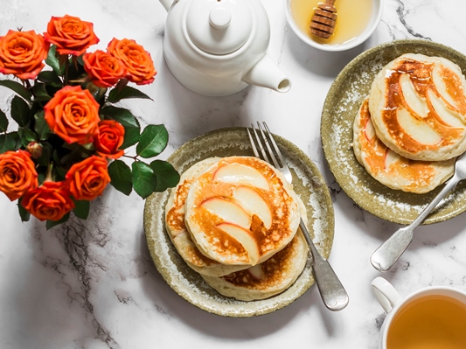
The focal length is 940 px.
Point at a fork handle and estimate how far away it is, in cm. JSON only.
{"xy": [406, 233], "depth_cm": 90.6}
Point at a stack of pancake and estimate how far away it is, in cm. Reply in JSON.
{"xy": [239, 226], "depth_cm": 84.8}
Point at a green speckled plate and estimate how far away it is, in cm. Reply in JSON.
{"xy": [191, 278], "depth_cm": 89.2}
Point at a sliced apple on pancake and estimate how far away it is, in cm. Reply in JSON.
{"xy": [241, 176], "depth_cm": 86.2}
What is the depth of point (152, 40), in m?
0.912
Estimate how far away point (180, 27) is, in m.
0.805
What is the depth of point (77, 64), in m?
0.745
